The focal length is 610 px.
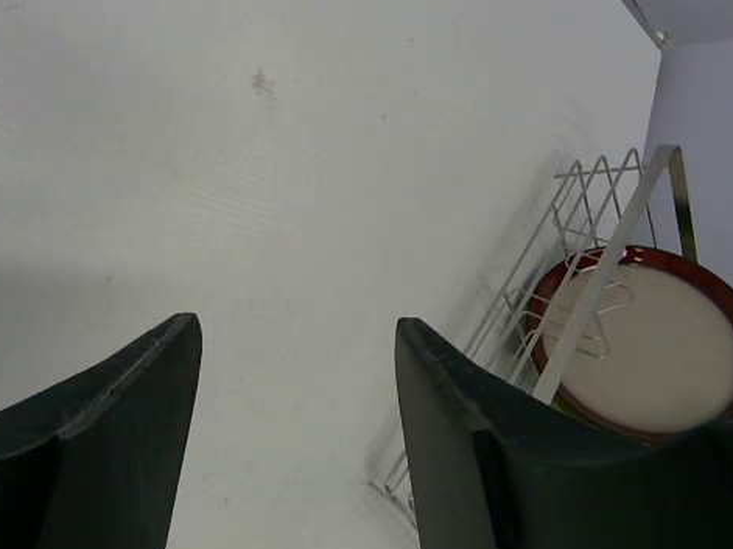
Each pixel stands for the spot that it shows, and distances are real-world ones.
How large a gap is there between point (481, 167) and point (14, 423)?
47.7cm

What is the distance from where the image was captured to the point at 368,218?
42.2cm

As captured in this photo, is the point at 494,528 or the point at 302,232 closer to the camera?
the point at 494,528

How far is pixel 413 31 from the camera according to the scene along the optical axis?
0.429 meters

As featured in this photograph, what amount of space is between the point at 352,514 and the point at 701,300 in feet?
1.249

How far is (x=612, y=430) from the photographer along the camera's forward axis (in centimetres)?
53.7

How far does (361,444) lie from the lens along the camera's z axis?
0.454m

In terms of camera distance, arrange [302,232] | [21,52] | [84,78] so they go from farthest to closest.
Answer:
[302,232] → [84,78] → [21,52]

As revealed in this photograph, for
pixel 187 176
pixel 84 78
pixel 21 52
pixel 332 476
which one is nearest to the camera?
pixel 21 52

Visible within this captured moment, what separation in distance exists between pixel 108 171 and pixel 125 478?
219 mm

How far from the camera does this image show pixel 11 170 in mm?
246

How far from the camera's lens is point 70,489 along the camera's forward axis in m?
0.073

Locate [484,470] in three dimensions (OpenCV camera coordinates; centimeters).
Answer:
(1.4, 2.3, 7.5)

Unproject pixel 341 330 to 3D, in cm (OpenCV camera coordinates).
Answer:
(-1.8, 3.8, 41.9)

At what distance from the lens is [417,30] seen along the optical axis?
43.3 cm

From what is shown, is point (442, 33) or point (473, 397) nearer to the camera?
point (473, 397)

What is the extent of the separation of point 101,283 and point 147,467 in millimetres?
202

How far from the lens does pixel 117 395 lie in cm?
9.1

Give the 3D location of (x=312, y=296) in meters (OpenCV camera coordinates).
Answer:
(-0.036, 0.014, 0.392)

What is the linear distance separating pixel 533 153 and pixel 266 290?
33.3cm

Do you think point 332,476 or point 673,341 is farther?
point 673,341

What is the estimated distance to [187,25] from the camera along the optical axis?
298 mm

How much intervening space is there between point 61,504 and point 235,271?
0.912 ft
